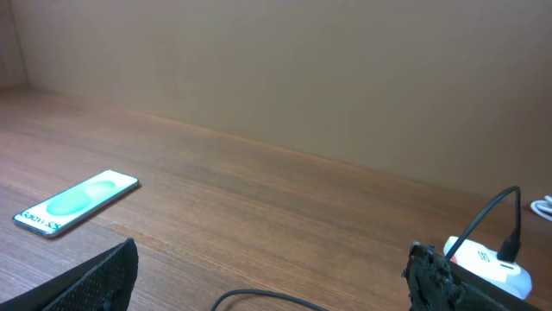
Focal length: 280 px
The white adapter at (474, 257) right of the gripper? Yes.
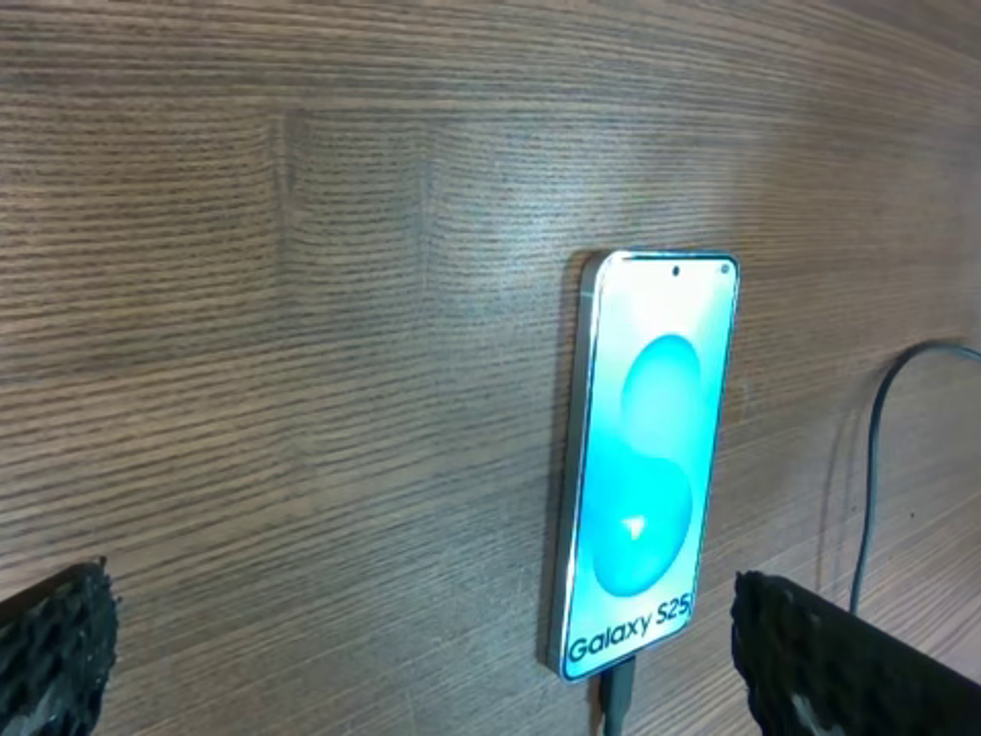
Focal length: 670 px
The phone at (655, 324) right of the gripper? Yes.
